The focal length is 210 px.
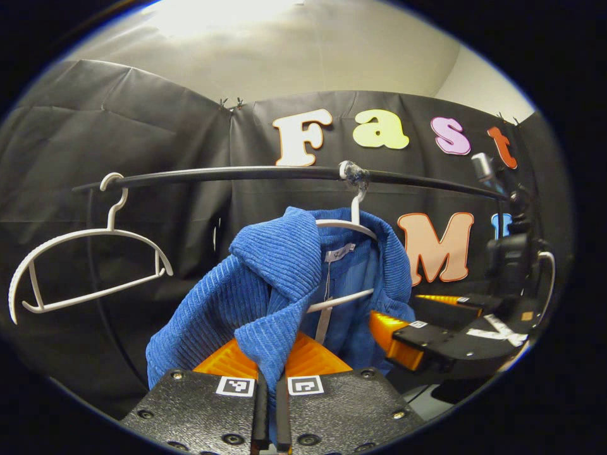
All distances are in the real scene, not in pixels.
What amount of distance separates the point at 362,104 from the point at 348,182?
2.454ft

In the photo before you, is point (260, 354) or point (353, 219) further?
point (353, 219)

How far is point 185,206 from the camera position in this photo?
642 mm

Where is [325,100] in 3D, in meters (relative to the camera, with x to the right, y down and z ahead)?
(0.129, -0.640, 0.734)

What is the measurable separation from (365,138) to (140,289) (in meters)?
0.993

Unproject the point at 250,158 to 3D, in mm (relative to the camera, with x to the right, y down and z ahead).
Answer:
(-217, -339, 795)

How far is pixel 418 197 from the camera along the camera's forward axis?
637 mm

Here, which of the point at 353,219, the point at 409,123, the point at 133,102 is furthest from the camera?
the point at 409,123

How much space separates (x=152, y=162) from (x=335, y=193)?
2.122 feet

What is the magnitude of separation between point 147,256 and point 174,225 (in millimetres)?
164

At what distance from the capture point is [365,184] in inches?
9.34

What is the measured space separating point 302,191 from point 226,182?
1.058 ft

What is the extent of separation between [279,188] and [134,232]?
54.9 cm

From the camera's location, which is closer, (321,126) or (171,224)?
(171,224)

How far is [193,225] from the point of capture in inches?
26.55

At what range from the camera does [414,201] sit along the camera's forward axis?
640 millimetres

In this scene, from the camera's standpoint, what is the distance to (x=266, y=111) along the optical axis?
2.613ft

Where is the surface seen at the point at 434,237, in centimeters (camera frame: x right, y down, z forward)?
(46.2, 3.5, 59.9)

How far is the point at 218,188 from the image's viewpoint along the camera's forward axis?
74.8 centimetres

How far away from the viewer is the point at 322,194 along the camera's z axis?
0.723 meters

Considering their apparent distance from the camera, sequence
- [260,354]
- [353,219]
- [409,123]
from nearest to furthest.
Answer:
[260,354] → [353,219] → [409,123]

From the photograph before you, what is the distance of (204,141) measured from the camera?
69.5cm

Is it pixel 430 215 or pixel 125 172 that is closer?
pixel 125 172
